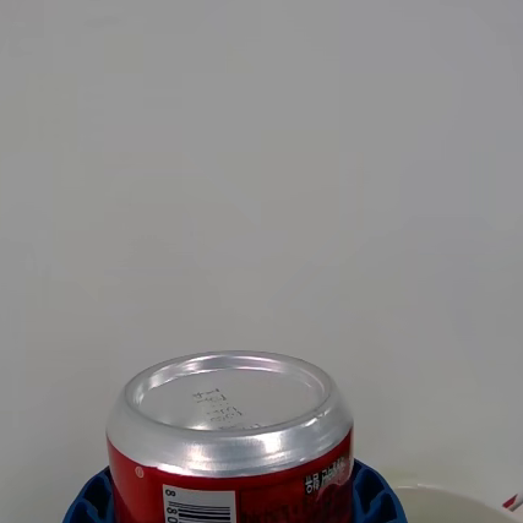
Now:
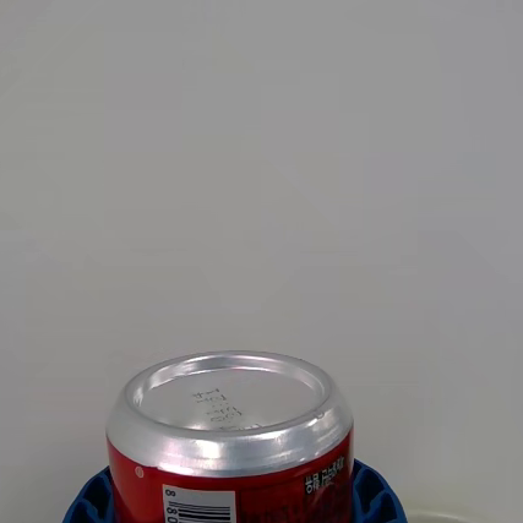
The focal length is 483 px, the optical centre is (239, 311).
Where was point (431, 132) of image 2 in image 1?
[404, 167]
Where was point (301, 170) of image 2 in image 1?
[289, 223]
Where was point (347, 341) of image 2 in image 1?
[338, 355]
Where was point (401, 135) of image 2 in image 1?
[376, 175]
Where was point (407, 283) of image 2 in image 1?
[389, 298]
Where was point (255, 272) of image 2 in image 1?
[255, 314]
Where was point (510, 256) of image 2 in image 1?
[484, 257]
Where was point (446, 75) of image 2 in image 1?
[415, 114]
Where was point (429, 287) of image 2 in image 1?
[409, 297]
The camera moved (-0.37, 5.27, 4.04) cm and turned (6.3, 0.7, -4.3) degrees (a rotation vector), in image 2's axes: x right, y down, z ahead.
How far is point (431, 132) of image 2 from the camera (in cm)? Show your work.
In image 1: (404, 167)
Lens distortion: small
Corrected for the turn = (404, 167) rotated by (-6.3, -0.7, 4.3) degrees = (402, 236)
Shift in y = 236 - 132 = 104 px
Pixels from centre = 236 - 311 = -75 px
Depth = (focal length × move down - pixels from centre × move ahead) / shift = (483 × 5.27 - (-75) × 4.04) / 104 = (2545.41 - (-303)) / 104 = 2848.41 / 104 = 27.4 cm
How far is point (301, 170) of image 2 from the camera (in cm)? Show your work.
In image 1: (289, 223)
Lens distortion: small
Corrected for the turn = (289, 223) rotated by (-6.3, -0.7, 4.3) degrees = (287, 281)
Shift in y = 281 - 170 = 111 px
Pixels from centre = 281 - 311 = -30 px
Depth = (focal length × move down - pixels from centre × move ahead) / shift = (483 × 5.27 - (-30) × 4.04) / 111 = (2545.41 - (-121.2)) / 111 = 2666.61 / 111 = 24.0 cm
